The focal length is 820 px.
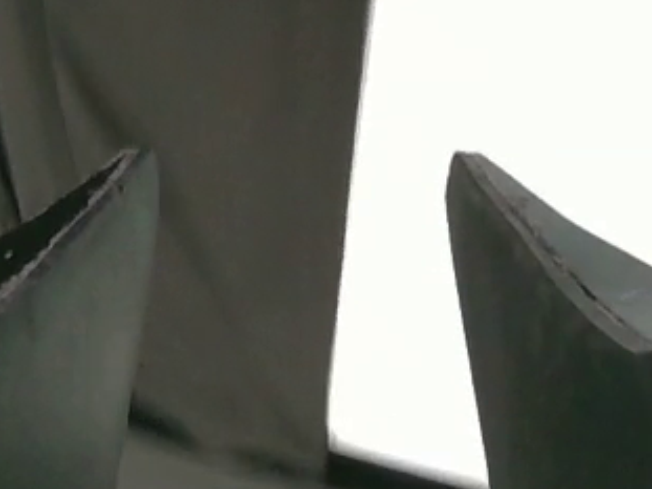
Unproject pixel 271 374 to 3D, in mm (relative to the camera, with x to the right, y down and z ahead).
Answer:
(-20, 48, 312)

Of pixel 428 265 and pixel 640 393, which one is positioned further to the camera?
pixel 428 265

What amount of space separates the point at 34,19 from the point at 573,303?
0.23 meters

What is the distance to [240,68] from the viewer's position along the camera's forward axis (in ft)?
0.82

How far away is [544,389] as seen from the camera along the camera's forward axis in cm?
9.0

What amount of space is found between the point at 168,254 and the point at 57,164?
0.169 ft

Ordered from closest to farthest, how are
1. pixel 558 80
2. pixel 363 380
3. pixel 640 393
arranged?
pixel 640 393, pixel 558 80, pixel 363 380

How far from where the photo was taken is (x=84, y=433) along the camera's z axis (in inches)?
3.89

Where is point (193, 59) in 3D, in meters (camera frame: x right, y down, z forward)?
(-0.041, -0.057, 0.252)

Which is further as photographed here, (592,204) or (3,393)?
(592,204)

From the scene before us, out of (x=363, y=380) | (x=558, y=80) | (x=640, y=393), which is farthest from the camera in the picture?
(x=363, y=380)

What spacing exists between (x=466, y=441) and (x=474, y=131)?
12.0 cm

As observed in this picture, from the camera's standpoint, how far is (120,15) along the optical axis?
0.25 metres

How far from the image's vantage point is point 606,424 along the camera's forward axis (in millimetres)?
73

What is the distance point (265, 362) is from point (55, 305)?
0.744 ft

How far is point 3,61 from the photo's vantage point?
0.917 ft

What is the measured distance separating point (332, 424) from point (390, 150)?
0.12 meters

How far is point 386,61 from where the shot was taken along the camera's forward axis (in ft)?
0.78

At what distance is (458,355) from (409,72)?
0.10 metres

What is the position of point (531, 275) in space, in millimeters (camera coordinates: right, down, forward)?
(23, 3, 94)

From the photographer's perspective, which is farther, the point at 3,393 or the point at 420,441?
the point at 420,441

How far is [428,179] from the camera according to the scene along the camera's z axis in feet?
0.83

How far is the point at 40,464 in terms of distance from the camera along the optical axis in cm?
8.5
